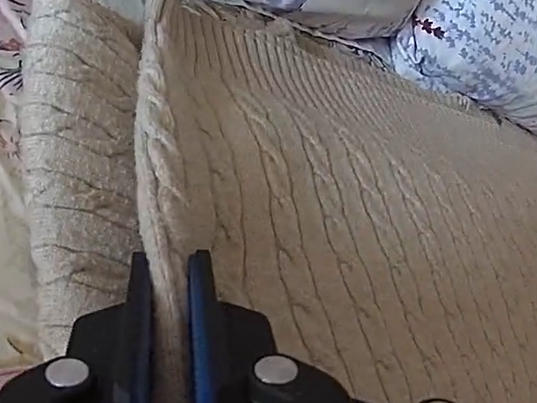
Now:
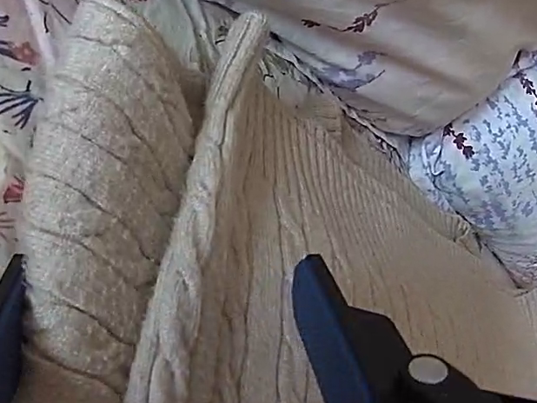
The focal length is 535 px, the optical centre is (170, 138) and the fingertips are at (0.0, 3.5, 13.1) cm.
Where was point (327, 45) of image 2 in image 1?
out of view
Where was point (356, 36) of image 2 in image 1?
out of view
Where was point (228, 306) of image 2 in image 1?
[214, 164]
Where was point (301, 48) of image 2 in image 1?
out of view
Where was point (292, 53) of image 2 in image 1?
out of view
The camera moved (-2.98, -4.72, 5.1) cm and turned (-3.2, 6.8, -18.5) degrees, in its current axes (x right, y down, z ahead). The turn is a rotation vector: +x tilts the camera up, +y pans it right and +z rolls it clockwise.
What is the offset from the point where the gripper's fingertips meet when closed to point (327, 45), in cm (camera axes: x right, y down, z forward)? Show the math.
Match in image 1: out of view, so can't triangulate
Depth by eye ≈ 23.5 cm
Right of the camera ≈ 7.1 cm
Down from the camera ≈ -4.2 cm
From the fingertips = (right, down, depth) − fingertips = (7.1, -4.2, 23.5) − (0.0, 3.5, 13.1) = (7.1, -7.7, 10.4) cm
Would closing now pinch that exact spot? no
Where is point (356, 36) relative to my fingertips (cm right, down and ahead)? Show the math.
Match in image 1: out of view, so can't triangulate
Depth by eye ≈ 22.4 cm
Right of the camera ≈ 8.2 cm
Down from the camera ≈ -4.5 cm
From the fingertips = (right, down, depth) − fingertips = (8.2, -4.5, 22.4) − (0.0, 3.5, 13.1) = (8.2, -8.0, 9.3) cm
Would closing now pinch that exact spot? no
